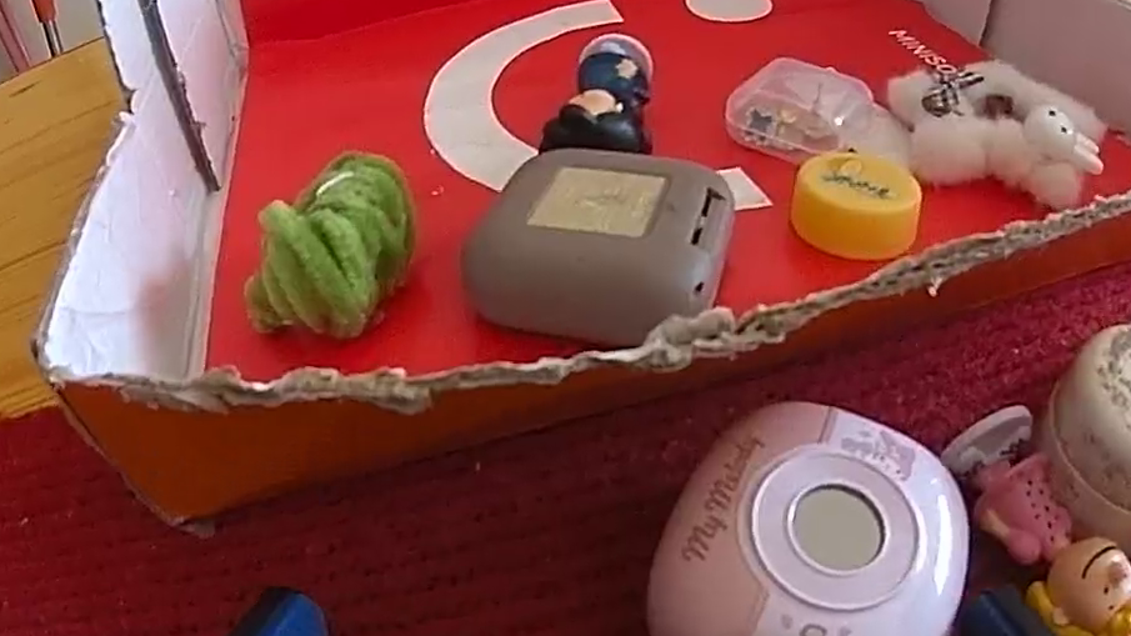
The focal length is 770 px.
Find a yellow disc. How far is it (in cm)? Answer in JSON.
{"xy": [855, 204], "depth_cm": 14.4}
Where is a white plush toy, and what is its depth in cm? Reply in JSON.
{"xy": [1002, 126], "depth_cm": 16.0}
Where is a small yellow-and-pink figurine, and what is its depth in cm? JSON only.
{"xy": [1096, 601], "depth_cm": 9.3}
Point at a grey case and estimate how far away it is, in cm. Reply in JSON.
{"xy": [602, 251], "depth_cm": 12.4}
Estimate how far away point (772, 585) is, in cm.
9.0
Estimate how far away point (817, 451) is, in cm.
10.2
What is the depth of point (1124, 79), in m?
0.175
